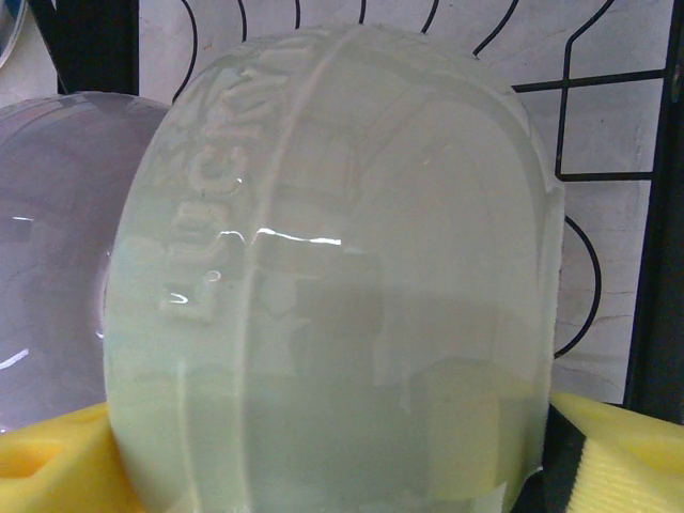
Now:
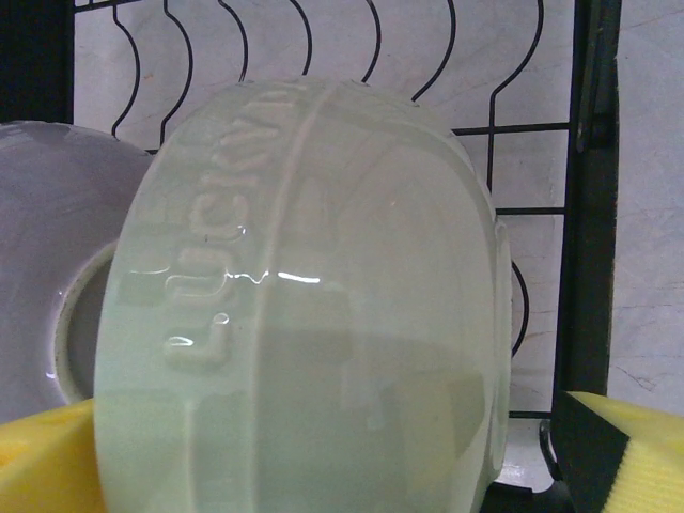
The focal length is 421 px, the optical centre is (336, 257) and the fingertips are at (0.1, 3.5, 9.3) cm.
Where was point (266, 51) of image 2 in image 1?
[322, 12]
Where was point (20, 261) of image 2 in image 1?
[80, 223]
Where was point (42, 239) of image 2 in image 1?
[100, 203]
